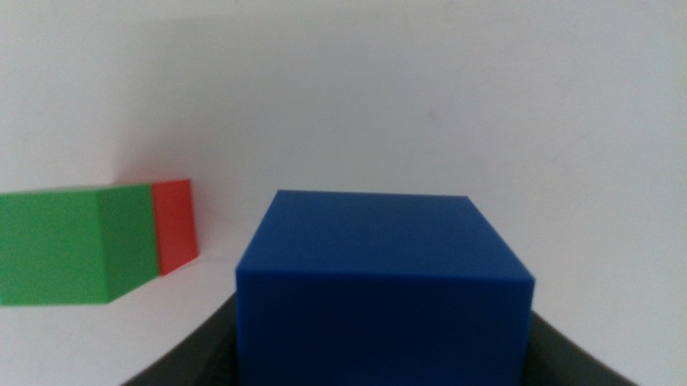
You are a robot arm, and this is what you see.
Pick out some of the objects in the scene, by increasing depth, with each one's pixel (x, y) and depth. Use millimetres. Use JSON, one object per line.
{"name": "green block", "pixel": [75, 245], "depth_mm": 192}
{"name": "red block", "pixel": [173, 201], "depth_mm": 266}

